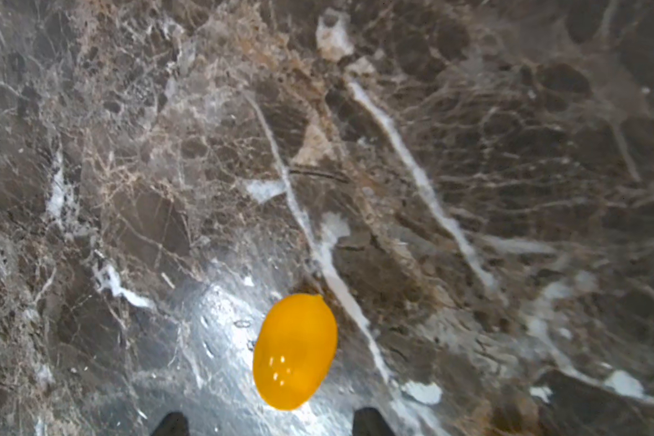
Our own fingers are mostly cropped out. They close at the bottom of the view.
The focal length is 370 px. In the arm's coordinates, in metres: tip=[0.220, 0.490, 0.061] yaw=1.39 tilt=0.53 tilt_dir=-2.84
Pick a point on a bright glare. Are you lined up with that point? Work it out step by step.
Bright glare: pixel (229, 314)
Going straight down, the gripper lands at: (287, 389)
Offset right in the picture: about -0.027 m
Offset up in the picture: about 0.015 m
Picture right, in the arm's axes = (cos(yaw), sin(yaw)) = (cos(1.39), sin(1.39)) = (0.180, 0.984)
Picture up, in the arm's axes = (-sin(yaw), cos(yaw)) = (-0.984, 0.180)
Move = offset right * picture right + offset up * picture up = -0.027 * (0.180, 0.984) + 0.015 * (-0.984, 0.180) = (-0.020, -0.024) m
Target = tip + move = (0.220, 0.490) + (-0.020, -0.024) = (0.200, 0.466) m
Length of the move = sqrt((-0.020)^2 + (-0.024)^2) = 0.031 m
Lined up (within 0.02 m)? 0.031 >= 0.02, so no
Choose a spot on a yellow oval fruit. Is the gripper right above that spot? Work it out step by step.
Yellow oval fruit: pixel (295, 350)
Going straight down, the gripper lands at: (287, 389)
Offset right in the picture: about 0.003 m
Offset up in the picture: about 0.012 m
Picture right, in the arm's axes = (cos(yaw), sin(yaw)) = (cos(1.39), sin(1.39)) = (0.180, 0.984)
Picture up, in the arm's axes = (-sin(yaw), cos(yaw)) = (-0.984, 0.180)
Move = offset right * picture right + offset up * picture up = 0.003 * (0.180, 0.984) + 0.012 * (-0.984, 0.180) = (-0.011, 0.005) m
Target = tip + move = (0.220, 0.490) + (-0.011, 0.005) = (0.209, 0.495) m
Length of the move = sqrt((-0.011)^2 + 0.005^2) = 0.012 m
Lined up (within 0.02 m)? 0.012 < 0.02, so yes
